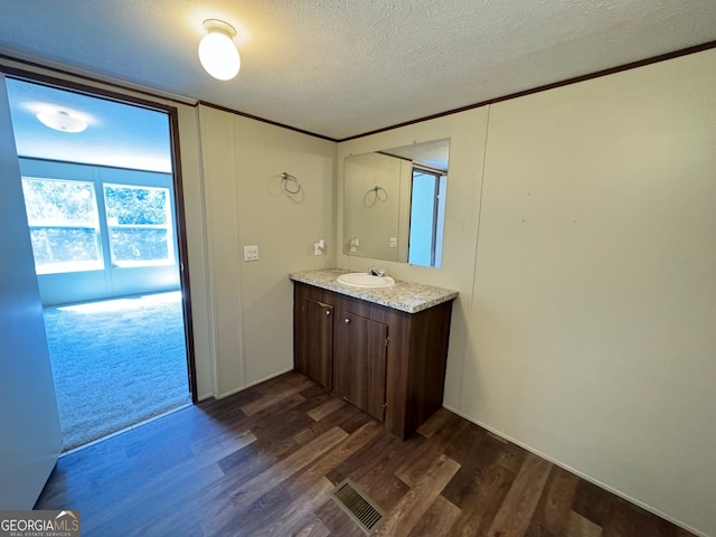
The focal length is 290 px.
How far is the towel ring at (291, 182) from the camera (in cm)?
252.9
